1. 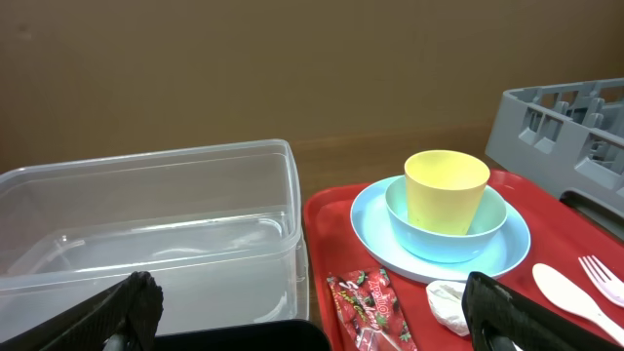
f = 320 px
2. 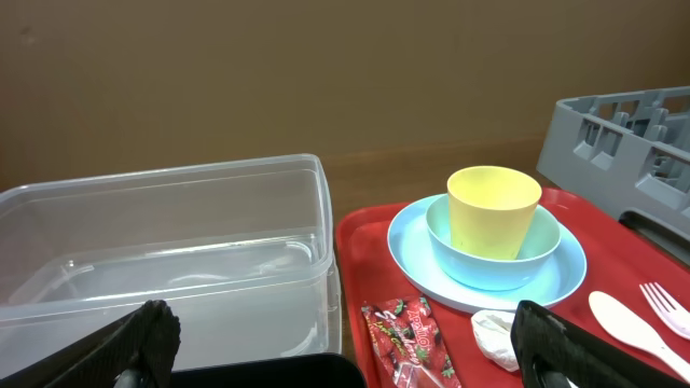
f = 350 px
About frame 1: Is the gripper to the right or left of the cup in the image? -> left
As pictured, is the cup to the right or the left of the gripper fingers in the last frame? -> right
